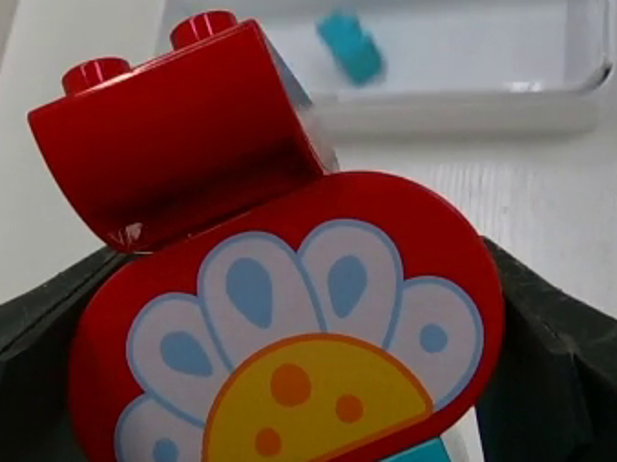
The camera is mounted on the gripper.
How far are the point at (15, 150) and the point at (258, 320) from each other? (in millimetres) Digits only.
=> 472
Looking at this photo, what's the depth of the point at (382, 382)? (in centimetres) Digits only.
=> 9.8
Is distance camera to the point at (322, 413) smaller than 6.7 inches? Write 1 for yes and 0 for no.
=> 1
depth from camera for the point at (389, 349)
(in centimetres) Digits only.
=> 9.8
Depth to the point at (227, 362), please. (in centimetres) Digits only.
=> 9.9
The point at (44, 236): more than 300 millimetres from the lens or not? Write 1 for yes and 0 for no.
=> 1
